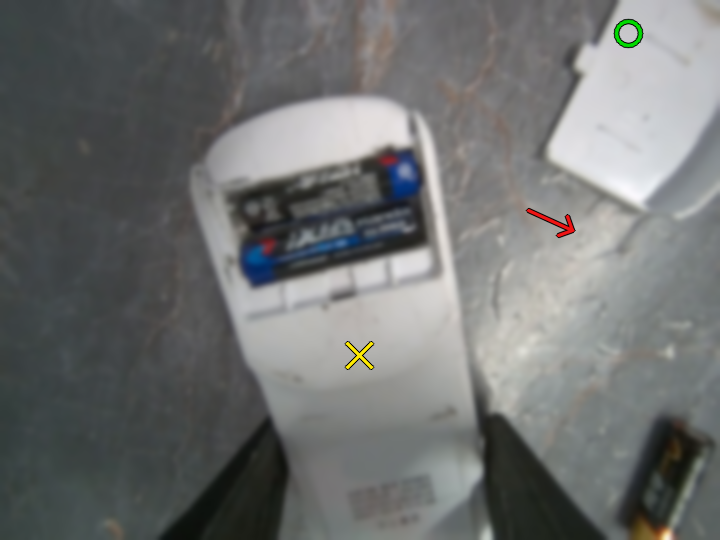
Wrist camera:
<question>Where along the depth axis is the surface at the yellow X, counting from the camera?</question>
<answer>0.07 meters</answer>
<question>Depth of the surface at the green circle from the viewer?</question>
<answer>0.07 meters</answer>
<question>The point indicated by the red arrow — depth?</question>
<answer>0.08 meters</answer>
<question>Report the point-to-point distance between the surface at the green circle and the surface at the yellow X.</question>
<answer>0.10 meters</answer>
